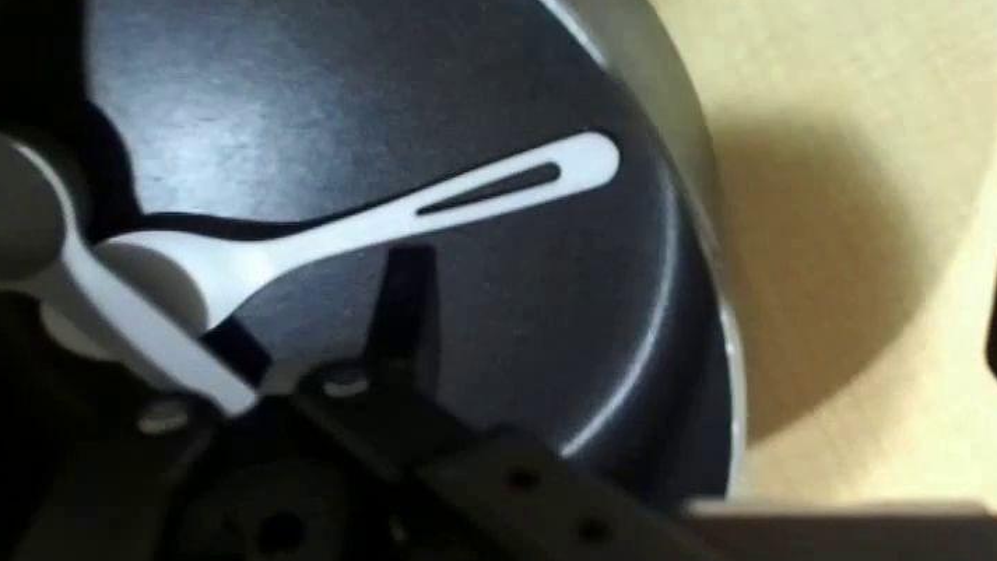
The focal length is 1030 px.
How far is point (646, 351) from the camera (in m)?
0.251
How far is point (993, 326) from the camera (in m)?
0.162
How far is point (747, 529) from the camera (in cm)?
9.4
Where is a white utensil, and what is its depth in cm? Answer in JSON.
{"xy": [196, 274], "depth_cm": 25.6}
